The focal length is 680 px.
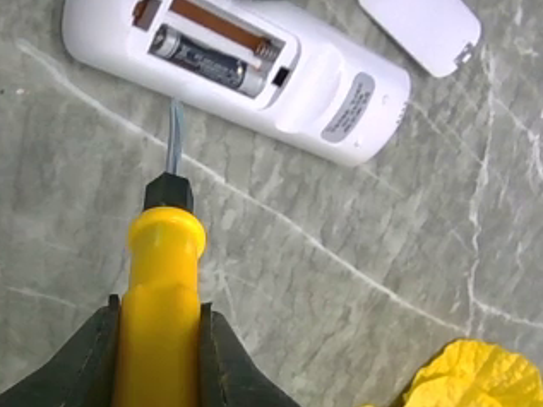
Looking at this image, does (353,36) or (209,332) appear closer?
(209,332)

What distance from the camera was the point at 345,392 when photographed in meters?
0.40

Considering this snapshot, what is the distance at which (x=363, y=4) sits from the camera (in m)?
0.26

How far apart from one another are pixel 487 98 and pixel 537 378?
0.644 ft

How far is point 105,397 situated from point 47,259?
141mm

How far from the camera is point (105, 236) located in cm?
25.7

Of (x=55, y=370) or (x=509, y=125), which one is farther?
(x=509, y=125)

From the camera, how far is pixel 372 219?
33.2cm

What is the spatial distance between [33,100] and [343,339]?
224 mm

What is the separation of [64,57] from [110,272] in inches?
3.62

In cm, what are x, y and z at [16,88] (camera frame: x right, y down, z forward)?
(-8.2, -3.7, 21.0)

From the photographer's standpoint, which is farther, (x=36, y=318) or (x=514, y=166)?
(x=514, y=166)

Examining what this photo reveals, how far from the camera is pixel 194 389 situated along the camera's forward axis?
12.2 centimetres

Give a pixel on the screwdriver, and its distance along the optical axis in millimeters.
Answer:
(153, 383), 119 millimeters

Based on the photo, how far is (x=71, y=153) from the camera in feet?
0.76

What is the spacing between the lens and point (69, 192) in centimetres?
23.8

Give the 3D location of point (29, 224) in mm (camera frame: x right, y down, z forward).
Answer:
(-88, 8, 237)

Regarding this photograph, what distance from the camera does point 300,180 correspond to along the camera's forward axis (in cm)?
29.5
